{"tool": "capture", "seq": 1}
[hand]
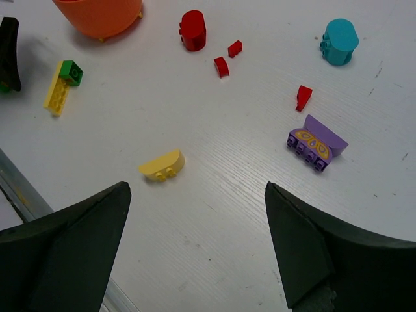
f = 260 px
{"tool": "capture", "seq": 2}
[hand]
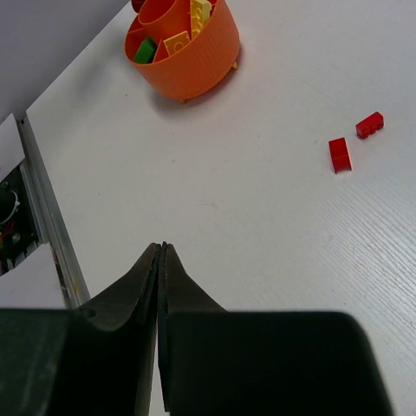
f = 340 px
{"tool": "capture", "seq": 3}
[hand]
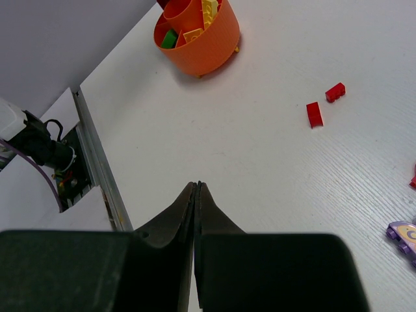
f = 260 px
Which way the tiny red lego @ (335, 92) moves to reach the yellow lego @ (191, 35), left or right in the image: left.
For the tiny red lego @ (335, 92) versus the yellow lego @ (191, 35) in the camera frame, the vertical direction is down.
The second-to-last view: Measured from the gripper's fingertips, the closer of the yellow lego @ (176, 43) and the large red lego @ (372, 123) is the large red lego.
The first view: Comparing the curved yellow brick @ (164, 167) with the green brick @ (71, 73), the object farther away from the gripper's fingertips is the green brick.
